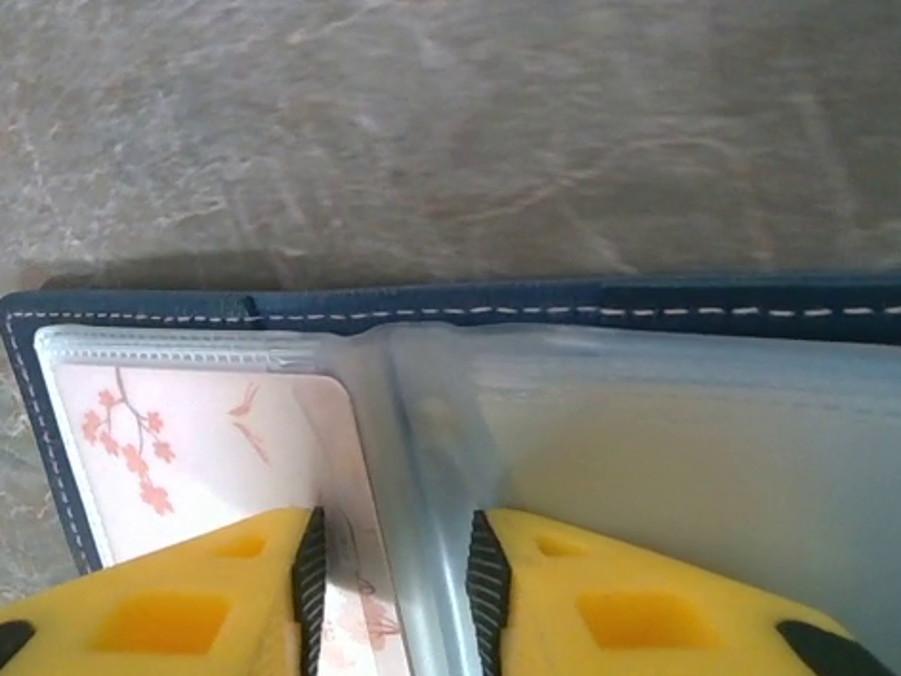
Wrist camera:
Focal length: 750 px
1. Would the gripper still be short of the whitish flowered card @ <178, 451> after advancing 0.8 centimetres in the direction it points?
yes
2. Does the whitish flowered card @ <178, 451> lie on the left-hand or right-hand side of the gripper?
left
